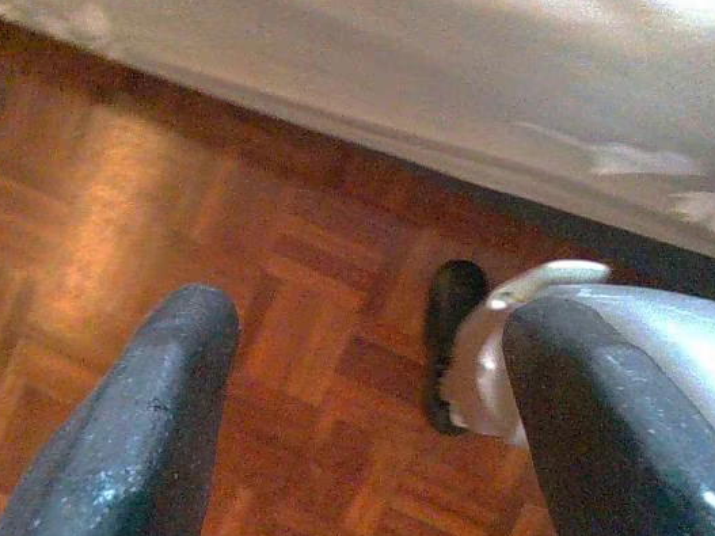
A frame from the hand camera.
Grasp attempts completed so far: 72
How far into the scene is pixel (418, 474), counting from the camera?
around 26.3 inches
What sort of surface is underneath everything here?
It is a wooden parquet floor laid in a blocky pattern.
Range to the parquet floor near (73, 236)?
around 26.1 inches
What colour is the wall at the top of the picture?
The wall is a greyish beige.
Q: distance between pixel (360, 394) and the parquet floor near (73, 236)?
around 15.9 inches
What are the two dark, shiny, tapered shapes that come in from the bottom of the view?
The gripper's fingers
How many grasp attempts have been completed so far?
So far, 72 grasp attempts have been completed.
